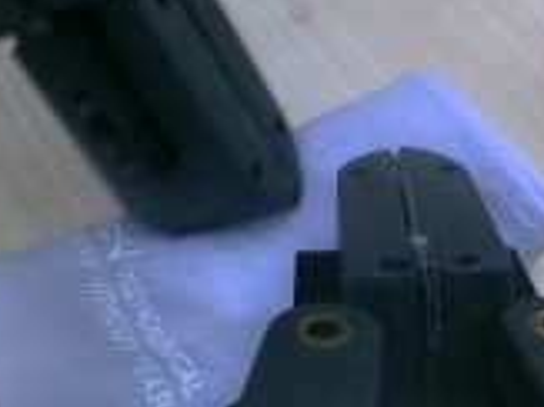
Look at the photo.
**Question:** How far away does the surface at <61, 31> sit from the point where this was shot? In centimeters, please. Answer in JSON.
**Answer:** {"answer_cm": 8.9}

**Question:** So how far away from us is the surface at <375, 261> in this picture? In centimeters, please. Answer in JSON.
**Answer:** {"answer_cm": 7.3}

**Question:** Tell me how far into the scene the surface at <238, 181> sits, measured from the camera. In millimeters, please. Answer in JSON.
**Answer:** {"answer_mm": 99}

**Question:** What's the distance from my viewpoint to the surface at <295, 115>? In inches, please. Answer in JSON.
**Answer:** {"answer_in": 5.9}

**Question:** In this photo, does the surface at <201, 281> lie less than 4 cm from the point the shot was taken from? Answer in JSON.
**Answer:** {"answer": false}

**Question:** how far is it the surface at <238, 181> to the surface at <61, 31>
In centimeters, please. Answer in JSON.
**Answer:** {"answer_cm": 2.9}

